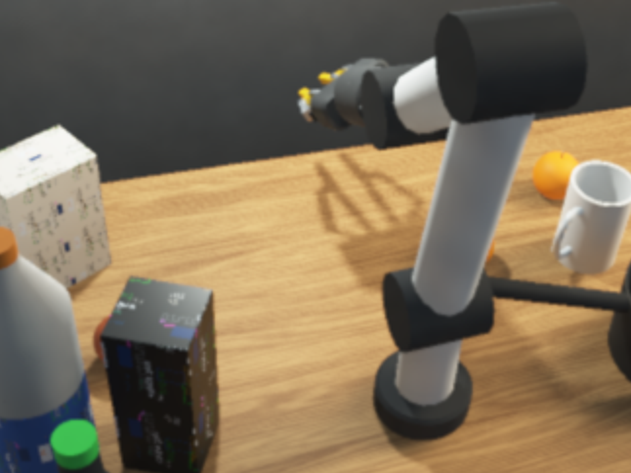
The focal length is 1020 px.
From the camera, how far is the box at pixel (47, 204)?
roughly 108.2 centimetres
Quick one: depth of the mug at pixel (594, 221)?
roughly 114.9 centimetres
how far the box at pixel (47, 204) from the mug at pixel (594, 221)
roughly 59.3 centimetres
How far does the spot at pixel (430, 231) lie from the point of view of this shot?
roughly 85.1 centimetres
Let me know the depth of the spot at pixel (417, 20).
roughly 146.8 centimetres
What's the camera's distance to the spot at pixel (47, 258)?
roughly 112.5 centimetres
